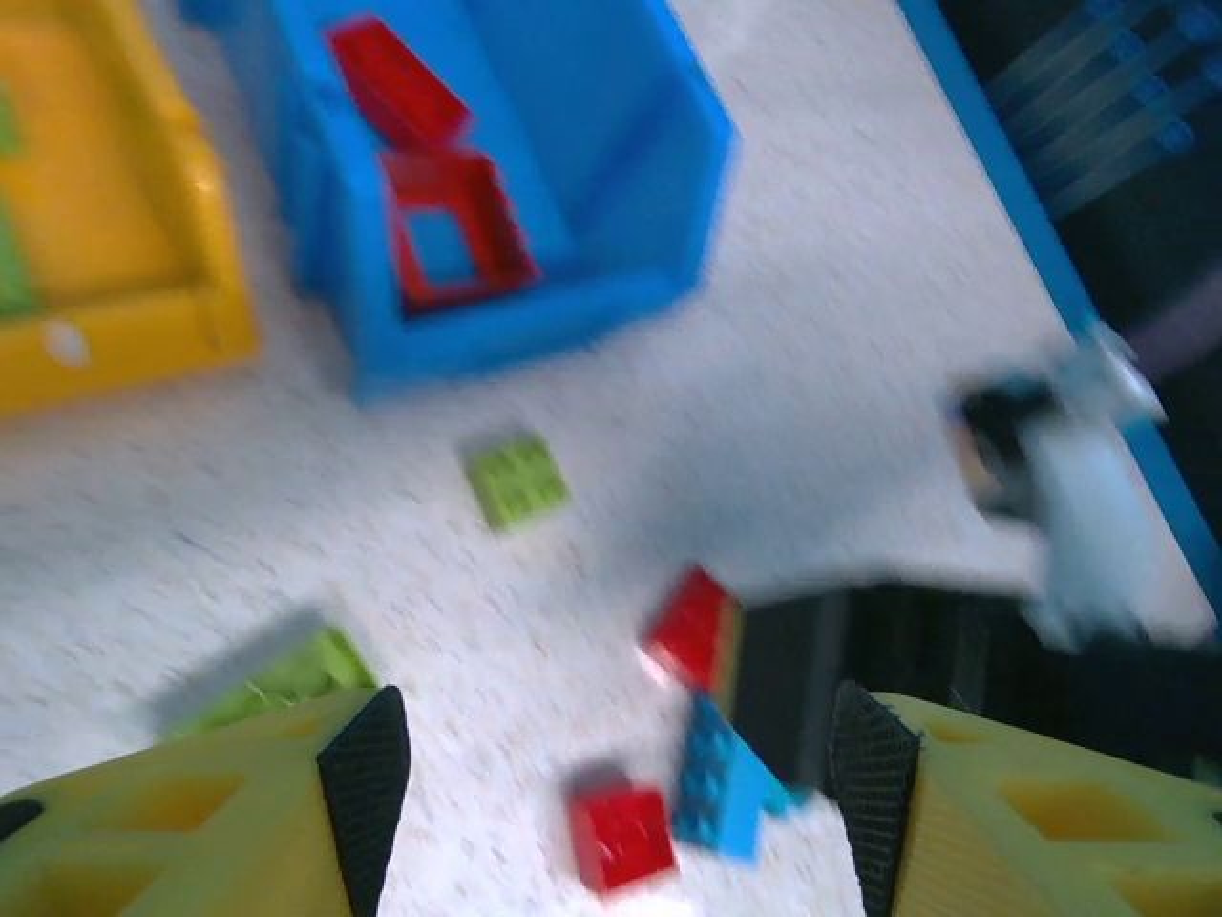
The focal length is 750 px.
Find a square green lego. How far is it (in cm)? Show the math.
Location: (516, 478)
Edge pixels: (478, 496), (555, 462)
Span in the image = √((555 - 478)² + (496 - 462)²) = 84 px
True span ≈ 3.4 cm
Depth = focal length · true span / span in the image = 750 · 3.4 / 84 = 30.4 cm
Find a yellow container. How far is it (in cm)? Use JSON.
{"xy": [111, 186], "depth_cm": 28.4}
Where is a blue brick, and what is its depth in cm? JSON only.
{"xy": [728, 784], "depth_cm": 28.5}
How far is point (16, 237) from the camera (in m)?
0.263
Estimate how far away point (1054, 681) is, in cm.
17.8
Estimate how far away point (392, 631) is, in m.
0.281
